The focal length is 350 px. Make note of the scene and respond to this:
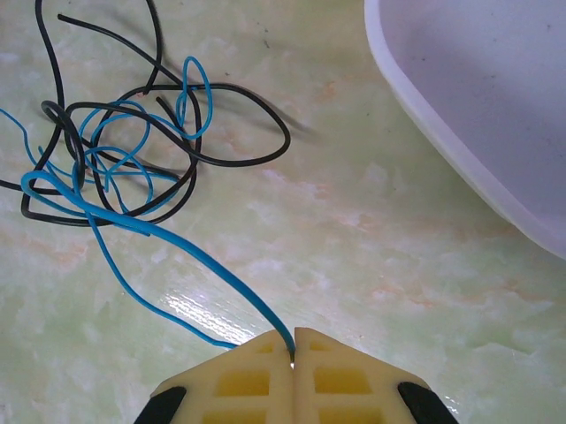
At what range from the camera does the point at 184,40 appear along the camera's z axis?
0.22 meters

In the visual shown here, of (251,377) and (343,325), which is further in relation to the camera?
(343,325)

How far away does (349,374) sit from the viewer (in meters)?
0.07

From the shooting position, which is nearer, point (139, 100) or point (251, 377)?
point (251, 377)

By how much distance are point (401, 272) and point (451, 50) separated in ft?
0.39

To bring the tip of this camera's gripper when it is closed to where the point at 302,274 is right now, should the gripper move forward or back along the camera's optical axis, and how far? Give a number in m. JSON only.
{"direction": "forward", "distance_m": 0.109}

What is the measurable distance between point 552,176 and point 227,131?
0.18m

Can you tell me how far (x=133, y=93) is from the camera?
0.23 m

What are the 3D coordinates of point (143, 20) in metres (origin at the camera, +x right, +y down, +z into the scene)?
(-0.095, -0.129, 0.229)

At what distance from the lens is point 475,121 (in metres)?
0.18

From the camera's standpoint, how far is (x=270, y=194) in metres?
0.21

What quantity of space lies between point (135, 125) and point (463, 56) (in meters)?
0.20

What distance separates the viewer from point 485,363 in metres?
0.18

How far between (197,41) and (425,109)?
0.16 metres

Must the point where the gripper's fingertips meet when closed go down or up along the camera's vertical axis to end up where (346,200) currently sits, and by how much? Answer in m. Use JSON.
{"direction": "up", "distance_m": 0.043}

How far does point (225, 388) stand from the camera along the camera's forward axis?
71 mm

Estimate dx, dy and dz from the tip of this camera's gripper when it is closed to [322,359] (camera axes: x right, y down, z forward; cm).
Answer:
(0.6, -0.5, -2.0)

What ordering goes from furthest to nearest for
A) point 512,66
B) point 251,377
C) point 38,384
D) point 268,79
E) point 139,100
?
point 38,384 → point 139,100 → point 268,79 → point 512,66 → point 251,377

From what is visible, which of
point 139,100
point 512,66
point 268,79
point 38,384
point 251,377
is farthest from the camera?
point 38,384

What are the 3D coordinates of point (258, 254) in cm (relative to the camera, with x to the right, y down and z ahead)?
(-1.6, 2.5, 20.8)

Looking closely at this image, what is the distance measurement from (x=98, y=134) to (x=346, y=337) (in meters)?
0.21

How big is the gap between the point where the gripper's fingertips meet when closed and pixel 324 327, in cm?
11.2

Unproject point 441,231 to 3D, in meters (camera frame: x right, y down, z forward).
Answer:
(0.083, 0.010, 0.183)

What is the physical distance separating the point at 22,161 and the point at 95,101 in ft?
0.25

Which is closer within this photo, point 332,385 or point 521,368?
point 332,385

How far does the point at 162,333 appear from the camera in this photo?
0.23m

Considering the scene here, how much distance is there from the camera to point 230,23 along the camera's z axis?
0.699 ft
